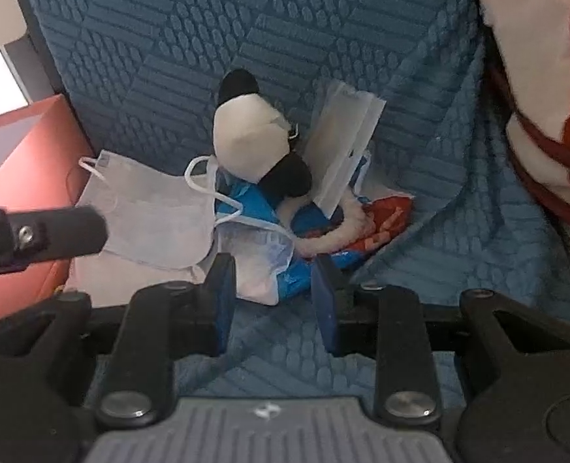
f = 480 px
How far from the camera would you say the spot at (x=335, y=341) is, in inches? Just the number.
3.8

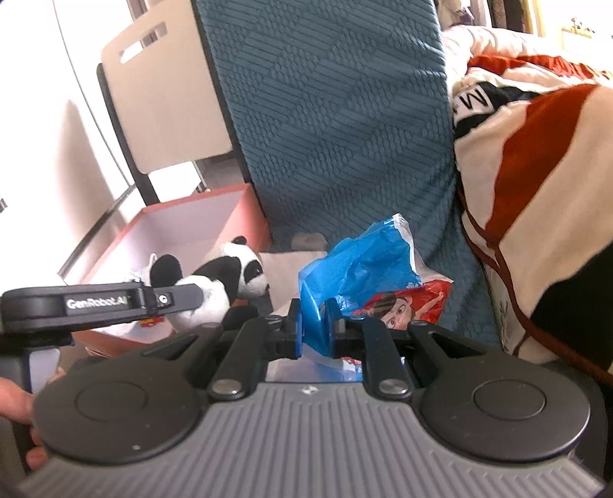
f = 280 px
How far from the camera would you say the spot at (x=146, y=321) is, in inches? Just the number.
16.6

